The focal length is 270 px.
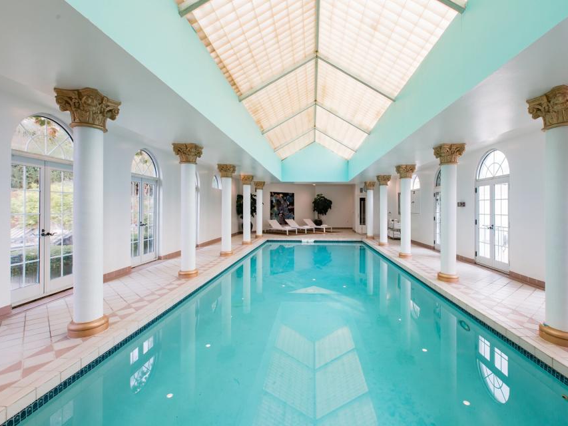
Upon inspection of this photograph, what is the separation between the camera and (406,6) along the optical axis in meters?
4.13

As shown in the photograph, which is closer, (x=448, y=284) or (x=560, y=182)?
(x=560, y=182)

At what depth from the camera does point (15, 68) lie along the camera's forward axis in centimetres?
301

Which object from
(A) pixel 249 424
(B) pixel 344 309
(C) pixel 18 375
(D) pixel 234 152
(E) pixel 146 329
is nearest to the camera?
(A) pixel 249 424

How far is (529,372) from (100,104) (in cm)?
628

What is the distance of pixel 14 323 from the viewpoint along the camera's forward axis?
4032 mm

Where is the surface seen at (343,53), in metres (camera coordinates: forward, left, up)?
(6.17, -1.39, 3.69)

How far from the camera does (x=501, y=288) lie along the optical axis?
5439 mm

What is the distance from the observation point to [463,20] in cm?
356

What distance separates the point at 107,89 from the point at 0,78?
1.75 metres

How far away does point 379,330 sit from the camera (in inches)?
163

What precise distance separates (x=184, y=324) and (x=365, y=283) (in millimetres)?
4351

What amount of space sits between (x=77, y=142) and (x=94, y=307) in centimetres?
219

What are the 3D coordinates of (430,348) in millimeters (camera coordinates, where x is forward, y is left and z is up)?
(3585, -2008, -1853)

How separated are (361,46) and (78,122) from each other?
5.22 metres

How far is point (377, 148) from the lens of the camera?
27.5ft

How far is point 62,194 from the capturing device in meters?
5.57

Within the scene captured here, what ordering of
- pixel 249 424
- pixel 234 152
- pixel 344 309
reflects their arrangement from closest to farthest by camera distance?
1. pixel 249 424
2. pixel 344 309
3. pixel 234 152

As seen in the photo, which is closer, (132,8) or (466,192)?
(132,8)

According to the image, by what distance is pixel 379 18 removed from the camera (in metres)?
4.62

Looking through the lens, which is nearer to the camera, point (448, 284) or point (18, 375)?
point (18, 375)

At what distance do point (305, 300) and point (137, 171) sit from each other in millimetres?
5964

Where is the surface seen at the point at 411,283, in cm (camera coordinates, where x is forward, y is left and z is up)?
(664, -322, -179)
